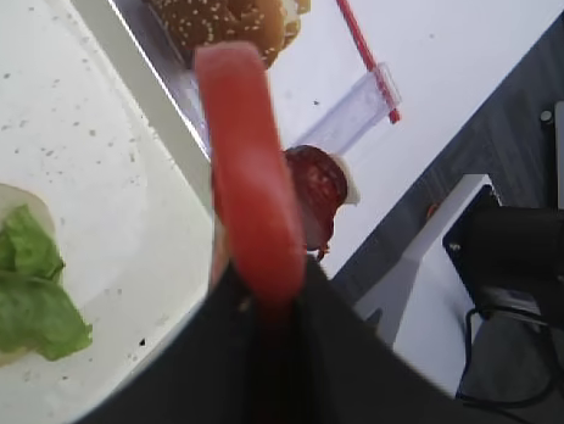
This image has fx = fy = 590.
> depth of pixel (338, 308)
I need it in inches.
3.7 inches
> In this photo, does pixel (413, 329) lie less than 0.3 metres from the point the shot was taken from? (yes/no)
no
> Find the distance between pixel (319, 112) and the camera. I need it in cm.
43.6 centimetres
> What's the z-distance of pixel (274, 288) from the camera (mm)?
104 millimetres
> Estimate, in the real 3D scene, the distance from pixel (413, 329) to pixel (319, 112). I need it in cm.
20.2 centimetres
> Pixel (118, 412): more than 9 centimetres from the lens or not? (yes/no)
no
